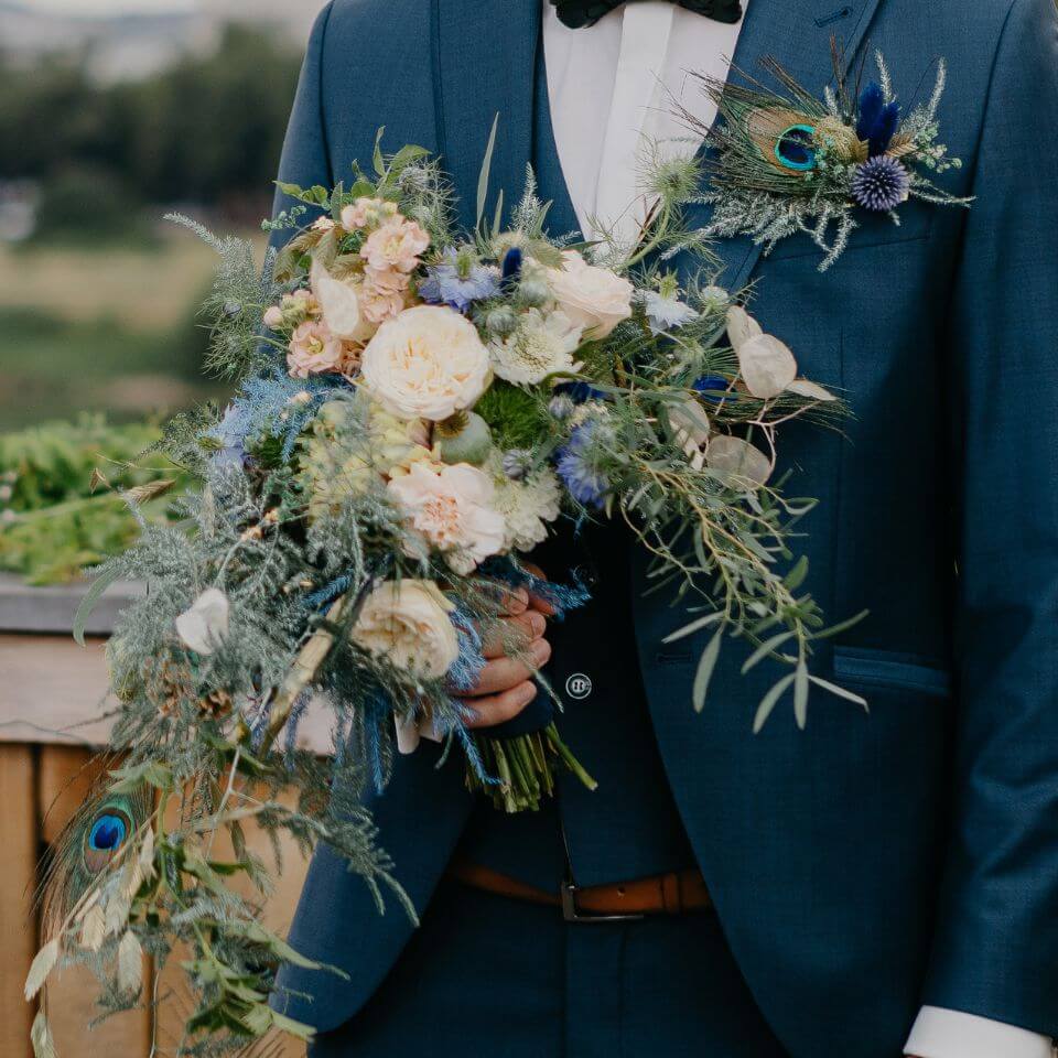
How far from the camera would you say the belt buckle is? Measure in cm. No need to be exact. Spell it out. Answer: one hundred twenty-three centimetres
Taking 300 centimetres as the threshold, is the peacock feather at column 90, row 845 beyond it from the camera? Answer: no
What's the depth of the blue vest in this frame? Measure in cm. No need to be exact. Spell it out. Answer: one hundred twenty-four centimetres
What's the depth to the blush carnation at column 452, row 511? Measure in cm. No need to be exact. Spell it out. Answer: one hundred five centimetres
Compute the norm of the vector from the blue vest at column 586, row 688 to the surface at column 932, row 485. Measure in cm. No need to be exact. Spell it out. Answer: twenty-five centimetres
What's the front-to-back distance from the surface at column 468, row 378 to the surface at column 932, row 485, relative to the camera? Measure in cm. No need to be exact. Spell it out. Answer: sixteen centimetres
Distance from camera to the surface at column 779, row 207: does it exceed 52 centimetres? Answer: yes
